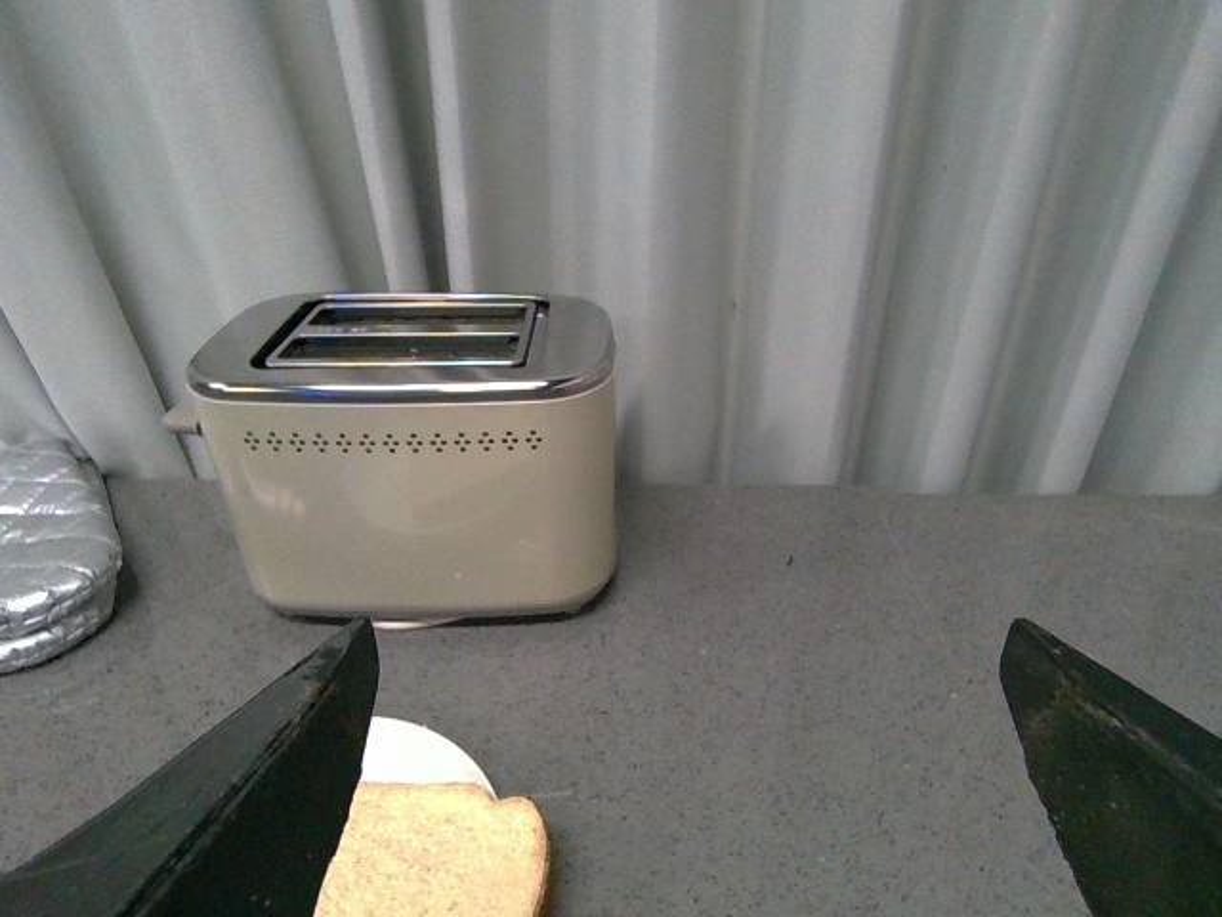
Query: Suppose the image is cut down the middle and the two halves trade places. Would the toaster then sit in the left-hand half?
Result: No.
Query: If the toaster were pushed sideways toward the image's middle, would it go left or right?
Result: Right.
